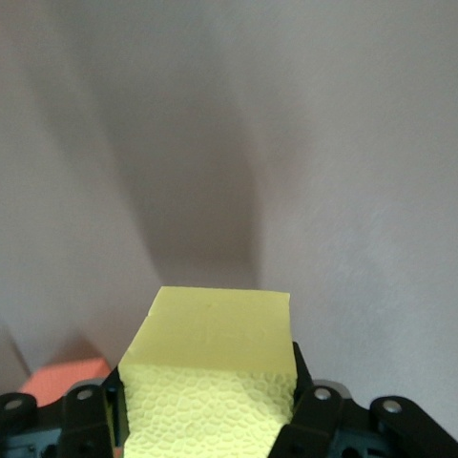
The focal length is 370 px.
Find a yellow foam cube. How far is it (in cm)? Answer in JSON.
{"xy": [209, 372], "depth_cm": 11.7}
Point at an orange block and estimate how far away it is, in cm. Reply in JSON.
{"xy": [52, 381], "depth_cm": 26.0}
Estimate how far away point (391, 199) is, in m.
0.210
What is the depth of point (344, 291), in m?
0.233
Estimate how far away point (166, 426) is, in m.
0.124
